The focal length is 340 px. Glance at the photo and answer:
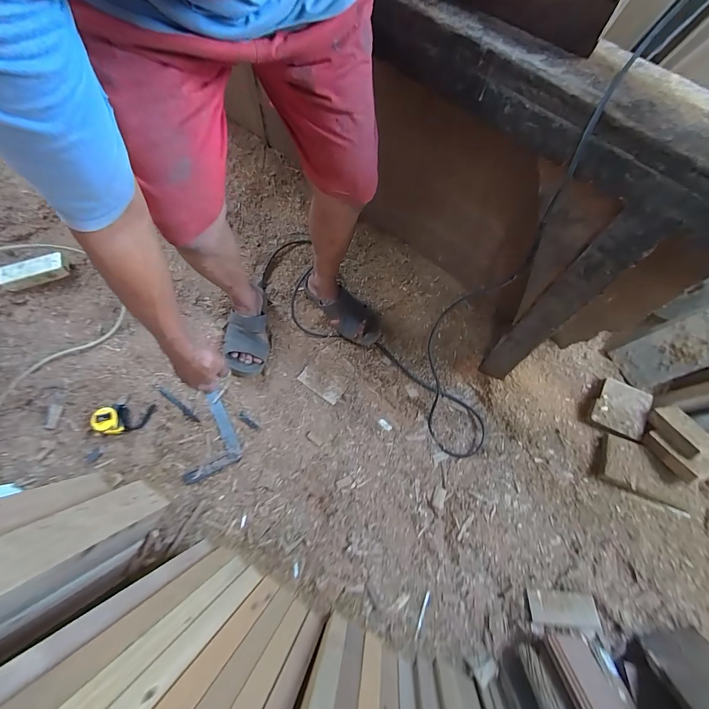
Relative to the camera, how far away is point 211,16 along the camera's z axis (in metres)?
0.392

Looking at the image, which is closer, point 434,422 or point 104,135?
point 104,135

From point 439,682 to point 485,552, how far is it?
251mm

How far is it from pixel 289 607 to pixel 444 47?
99.9 centimetres

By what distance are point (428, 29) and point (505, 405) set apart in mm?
782

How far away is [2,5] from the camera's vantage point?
0.546 feet

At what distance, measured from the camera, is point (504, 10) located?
1.599 feet

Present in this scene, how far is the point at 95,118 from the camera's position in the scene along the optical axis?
0.819ft

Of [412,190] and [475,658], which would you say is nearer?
[475,658]

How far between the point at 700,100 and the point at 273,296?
35.94 inches

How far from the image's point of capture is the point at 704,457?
749mm

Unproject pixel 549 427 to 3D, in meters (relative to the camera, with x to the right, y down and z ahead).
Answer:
(0.502, 0.186, 0.867)

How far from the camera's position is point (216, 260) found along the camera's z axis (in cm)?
65.9

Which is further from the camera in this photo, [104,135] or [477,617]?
[477,617]

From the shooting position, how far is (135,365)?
0.865 metres

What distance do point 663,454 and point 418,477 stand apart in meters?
0.572

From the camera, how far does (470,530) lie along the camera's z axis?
774mm

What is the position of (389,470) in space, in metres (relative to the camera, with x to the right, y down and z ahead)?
(0.085, 0.282, 0.823)

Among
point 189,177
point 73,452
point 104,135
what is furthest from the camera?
point 73,452

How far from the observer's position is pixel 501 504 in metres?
0.803

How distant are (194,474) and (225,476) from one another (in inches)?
2.77

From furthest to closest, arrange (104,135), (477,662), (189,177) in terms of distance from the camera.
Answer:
(477,662)
(189,177)
(104,135)

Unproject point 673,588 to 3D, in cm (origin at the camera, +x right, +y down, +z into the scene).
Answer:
(67.4, 49.3, 71.2)
